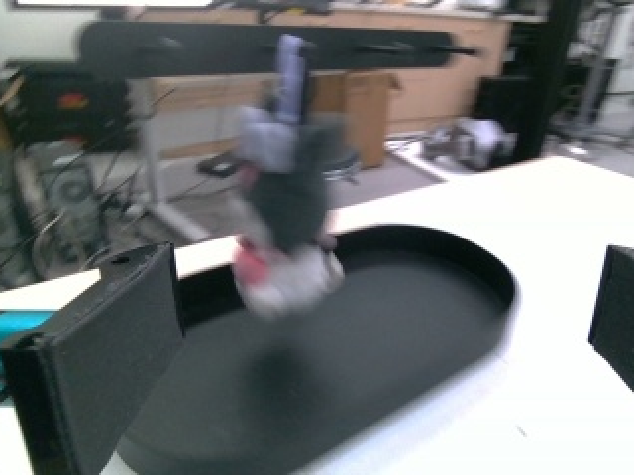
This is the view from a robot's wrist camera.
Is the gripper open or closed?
The gripper is open, with its two jaws far apart.
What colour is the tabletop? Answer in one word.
White
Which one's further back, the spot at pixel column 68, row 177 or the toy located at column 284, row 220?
spot at pixel column 68, row 177
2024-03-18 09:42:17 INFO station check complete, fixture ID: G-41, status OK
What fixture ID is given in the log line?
The fixture ID in the log line is G-41.
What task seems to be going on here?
A soft-looking object seems to be being dropped or placed into an oval container.
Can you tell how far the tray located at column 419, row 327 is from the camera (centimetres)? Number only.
31.6
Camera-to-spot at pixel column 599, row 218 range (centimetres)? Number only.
49.2
